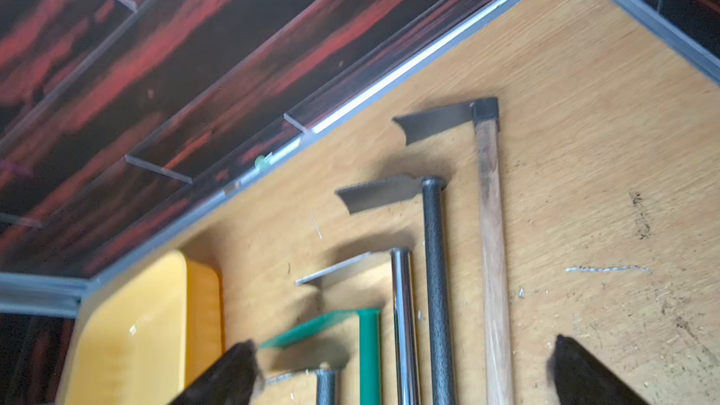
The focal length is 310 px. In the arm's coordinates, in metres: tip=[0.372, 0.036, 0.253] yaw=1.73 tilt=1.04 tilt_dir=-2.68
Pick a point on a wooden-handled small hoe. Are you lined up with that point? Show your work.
Wooden-handled small hoe: pixel (491, 241)
Spot straight below the gripper: (517, 361)
Gap right in the image ≈ -0.004 m
Gap up in the image ≈ 0.100 m
Image right, in the arm's axes = (cos(yaw), sin(yaw)) = (cos(1.73), sin(1.73)) = (-0.159, 0.987)
Image up, in the arm's axes = (-sin(yaw), cos(yaw)) = (-0.987, -0.159)
Move = gap right × image right + gap up × image up = -0.004 × (-0.159, 0.987) + 0.100 × (-0.987, -0.159) = (-0.098, -0.020) m
New position = tip + move = (0.372, 0.036) + (-0.098, -0.020) = (0.274, 0.016) m
Length of the move = √((-0.098)² + (-0.020)²) = 0.100 m
Lined up (within 0.02 m)? 0.100 ≥ 0.02, so no
